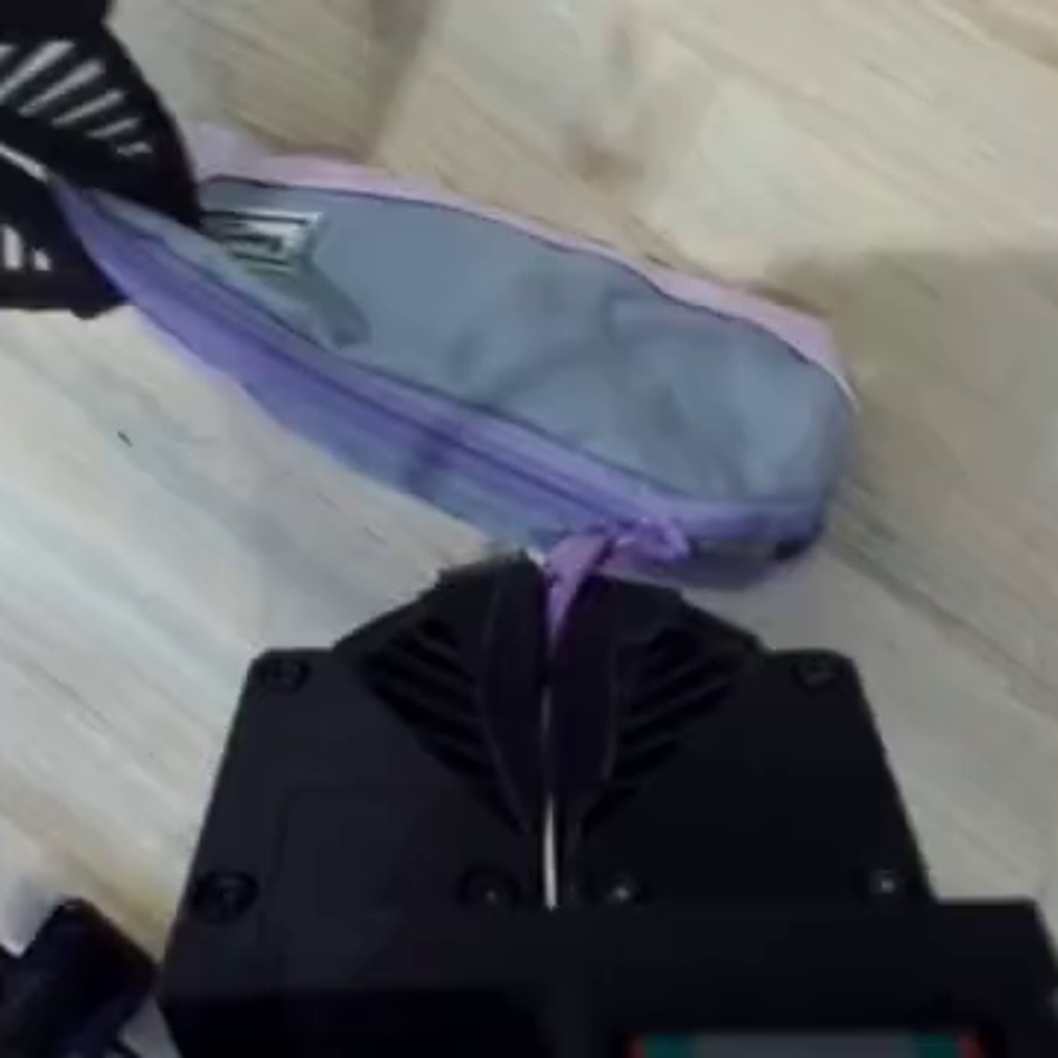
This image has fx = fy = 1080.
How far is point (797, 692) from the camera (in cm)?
14.3
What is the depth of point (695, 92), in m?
0.302
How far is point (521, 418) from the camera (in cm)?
24.4
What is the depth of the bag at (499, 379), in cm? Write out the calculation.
Physical span ~ 18.9 cm
Endpoints: (81, 240), (831, 490)
Span in pixels = sqrt((831 - 81)**2 + (490 - 240)**2) = 791 px
Depth = focal length * physical span / span in pixels = 1080 * 18.9 / 791 = 25.8 cm
